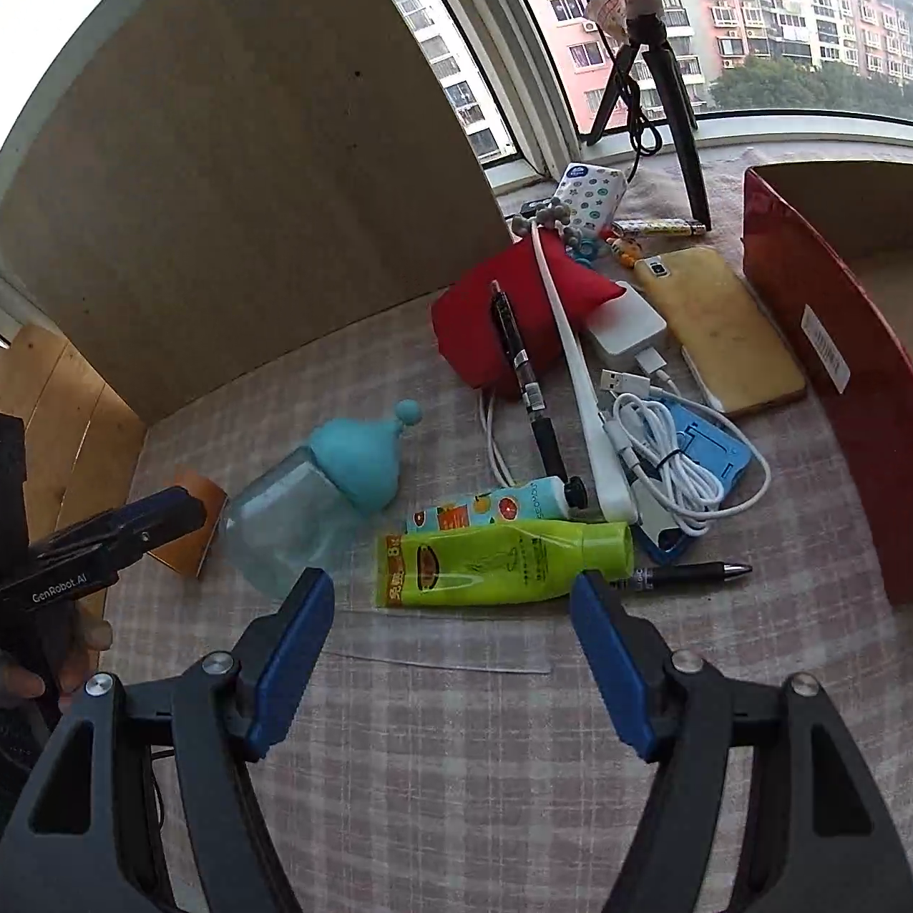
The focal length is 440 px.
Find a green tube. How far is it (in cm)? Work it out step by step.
Location: (526, 559)
Opposite edges: (500, 524), (508, 603)
Size in pixels = √((508 - 500)² + (603 - 524)²) = 79 px
Physical size ≈ 4.1 cm
Depth = focal length × physical size / size in pixels = 440 × 4.1 / 79 = 22.8 cm
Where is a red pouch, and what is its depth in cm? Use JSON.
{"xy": [463, 326], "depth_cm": 28.4}
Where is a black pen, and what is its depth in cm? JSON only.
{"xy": [677, 575], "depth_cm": 18.9}
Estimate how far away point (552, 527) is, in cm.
20.5
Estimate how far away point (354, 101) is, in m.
0.242
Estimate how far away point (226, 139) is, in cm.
25.6
